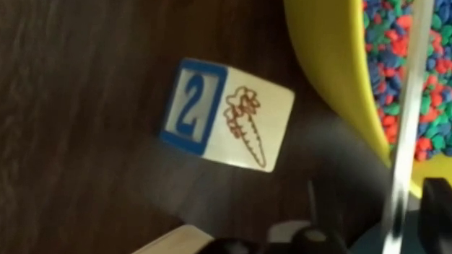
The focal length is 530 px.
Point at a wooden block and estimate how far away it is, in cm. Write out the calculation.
Position in the image: (227, 113)
Edges: (169, 98), (284, 133)
Span in the image = √((284 − 169)² + (133 − 98)²) = 120 px
Real span ≈ 4.1 cm
Distance from the camera = focal length × real span / span in the image = 530 × 4.1 / 120 = 18.1 cm
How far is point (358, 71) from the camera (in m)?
0.148
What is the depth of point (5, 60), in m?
0.149
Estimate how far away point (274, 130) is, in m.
0.181
